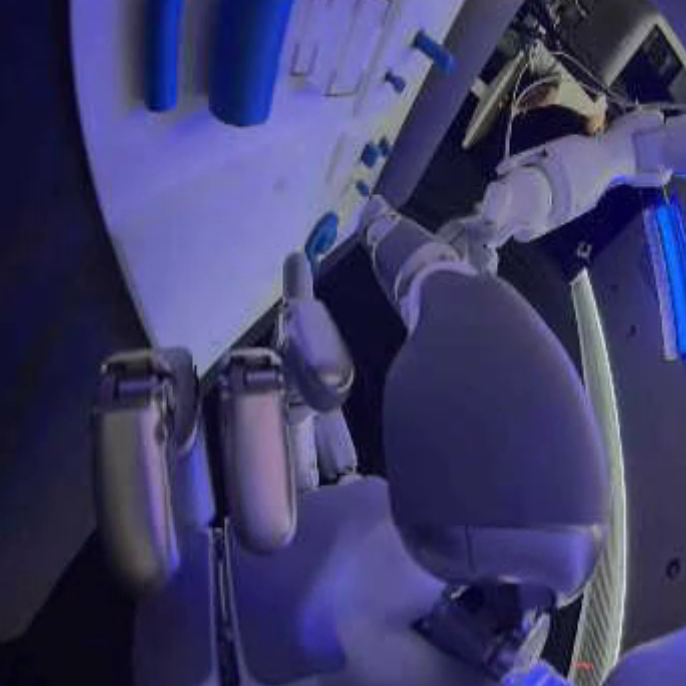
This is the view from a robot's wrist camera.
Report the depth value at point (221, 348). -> 31.9 cm
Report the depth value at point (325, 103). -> 18.5 cm
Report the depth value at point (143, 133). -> 9.0 cm
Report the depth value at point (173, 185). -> 12.5 cm
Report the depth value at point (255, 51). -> 8.2 cm
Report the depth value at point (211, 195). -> 15.6 cm
